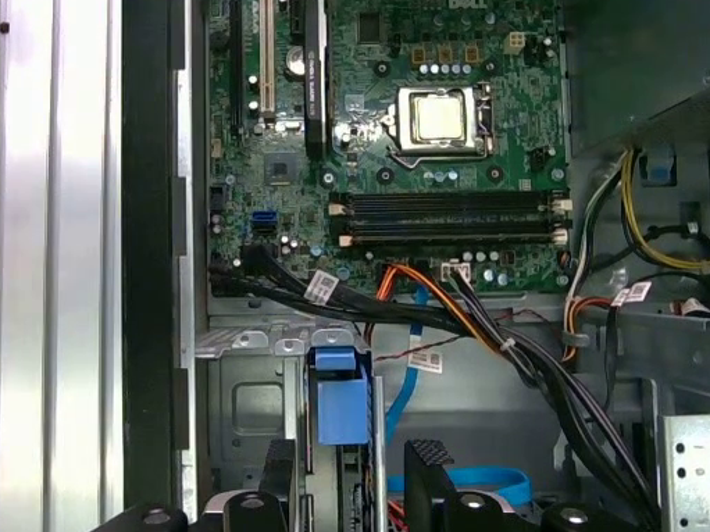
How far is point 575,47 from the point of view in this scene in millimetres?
393

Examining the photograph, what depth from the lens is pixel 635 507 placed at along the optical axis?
0.269 meters

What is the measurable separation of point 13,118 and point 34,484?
0.264 meters

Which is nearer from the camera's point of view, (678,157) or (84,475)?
(84,475)

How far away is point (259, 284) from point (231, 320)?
0.223 feet

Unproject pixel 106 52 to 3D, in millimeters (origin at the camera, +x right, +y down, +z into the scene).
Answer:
(-183, -158, 389)

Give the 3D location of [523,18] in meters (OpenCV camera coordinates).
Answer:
(0.119, -0.177, 0.395)

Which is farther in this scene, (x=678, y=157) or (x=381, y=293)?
(x=678, y=157)

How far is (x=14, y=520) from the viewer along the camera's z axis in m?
0.373

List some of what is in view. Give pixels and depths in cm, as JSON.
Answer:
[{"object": "motherboard", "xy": [391, 121], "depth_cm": 38.3}]

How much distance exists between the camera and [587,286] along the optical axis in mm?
398

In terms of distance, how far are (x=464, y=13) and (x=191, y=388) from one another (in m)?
0.322

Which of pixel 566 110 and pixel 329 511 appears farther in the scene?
pixel 566 110

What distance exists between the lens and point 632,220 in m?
0.366

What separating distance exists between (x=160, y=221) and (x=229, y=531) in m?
0.143

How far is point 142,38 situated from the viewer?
215 mm

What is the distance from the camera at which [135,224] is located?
0.212m

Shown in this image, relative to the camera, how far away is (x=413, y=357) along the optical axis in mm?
336
